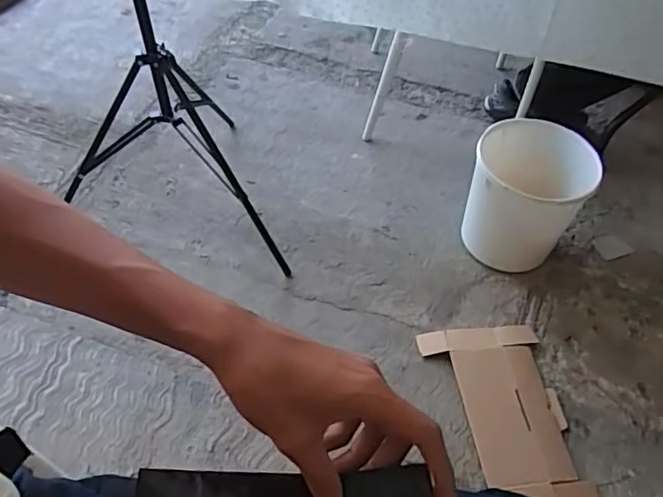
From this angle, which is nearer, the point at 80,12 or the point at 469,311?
the point at 469,311

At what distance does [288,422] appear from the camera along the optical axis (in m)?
0.362

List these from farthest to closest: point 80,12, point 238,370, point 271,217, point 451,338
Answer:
point 80,12
point 271,217
point 451,338
point 238,370

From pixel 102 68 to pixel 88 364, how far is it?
0.982 metres

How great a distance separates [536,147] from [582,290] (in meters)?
0.329

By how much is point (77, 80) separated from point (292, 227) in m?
0.792

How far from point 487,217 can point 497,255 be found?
0.114 meters

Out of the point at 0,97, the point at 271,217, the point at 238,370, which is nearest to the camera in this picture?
the point at 238,370

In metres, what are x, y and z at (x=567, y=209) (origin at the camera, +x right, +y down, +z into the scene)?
(0.446, -0.074, 1.094)

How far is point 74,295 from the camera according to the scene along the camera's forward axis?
0.394 metres

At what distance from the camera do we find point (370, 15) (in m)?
1.042

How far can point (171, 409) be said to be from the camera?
1.029 meters

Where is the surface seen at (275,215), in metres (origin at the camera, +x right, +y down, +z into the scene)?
(-0.129, -0.076, 1.329)

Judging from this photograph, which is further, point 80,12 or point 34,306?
point 80,12

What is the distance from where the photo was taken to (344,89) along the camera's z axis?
1.663 metres

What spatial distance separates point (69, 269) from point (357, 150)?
117.7 cm

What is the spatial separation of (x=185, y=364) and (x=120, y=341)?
0.450 ft

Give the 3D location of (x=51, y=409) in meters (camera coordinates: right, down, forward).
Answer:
(-0.494, 0.285, 1.019)

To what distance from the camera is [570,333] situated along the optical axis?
1.174 metres

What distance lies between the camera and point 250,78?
5.542 ft

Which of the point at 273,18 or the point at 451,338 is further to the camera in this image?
the point at 273,18

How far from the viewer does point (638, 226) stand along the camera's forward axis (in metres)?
1.412

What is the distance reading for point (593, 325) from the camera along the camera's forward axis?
119.1cm
